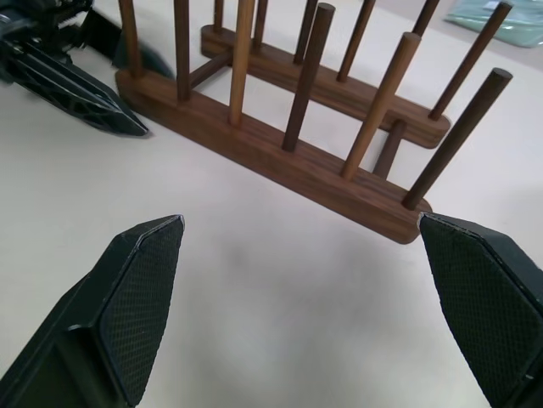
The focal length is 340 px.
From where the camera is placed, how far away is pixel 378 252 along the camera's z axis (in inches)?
6.96

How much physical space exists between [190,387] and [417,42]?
0.162m

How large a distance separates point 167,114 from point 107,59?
0.292ft

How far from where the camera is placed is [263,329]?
0.463ft

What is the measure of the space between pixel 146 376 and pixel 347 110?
0.771 feet

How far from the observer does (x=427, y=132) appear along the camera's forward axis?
248mm

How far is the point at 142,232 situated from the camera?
0.260 ft

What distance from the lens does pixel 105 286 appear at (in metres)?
0.062

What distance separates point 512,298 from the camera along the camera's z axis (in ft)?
0.206

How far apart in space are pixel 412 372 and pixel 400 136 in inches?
6.43

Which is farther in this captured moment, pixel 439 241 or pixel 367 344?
pixel 367 344

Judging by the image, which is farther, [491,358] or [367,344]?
[367,344]

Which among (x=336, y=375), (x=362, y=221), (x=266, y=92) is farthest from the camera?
(x=266, y=92)

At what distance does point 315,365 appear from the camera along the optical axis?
0.135 meters

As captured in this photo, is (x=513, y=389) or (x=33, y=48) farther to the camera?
(x=33, y=48)

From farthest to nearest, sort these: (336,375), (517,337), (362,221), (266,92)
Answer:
(266,92) → (362,221) → (336,375) → (517,337)

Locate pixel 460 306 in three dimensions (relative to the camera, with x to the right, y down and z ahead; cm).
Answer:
(4.7, 2.5, 8.0)

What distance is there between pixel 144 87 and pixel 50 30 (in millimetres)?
60

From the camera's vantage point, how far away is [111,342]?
0.198ft

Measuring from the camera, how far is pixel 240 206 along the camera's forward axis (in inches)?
7.27

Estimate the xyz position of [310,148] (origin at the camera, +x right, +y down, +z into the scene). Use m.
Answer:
(0.026, -0.033, 0.198)

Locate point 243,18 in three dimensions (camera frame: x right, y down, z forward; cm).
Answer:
(-1.2, -9.1, 16.4)

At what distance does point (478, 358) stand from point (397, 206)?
0.374ft
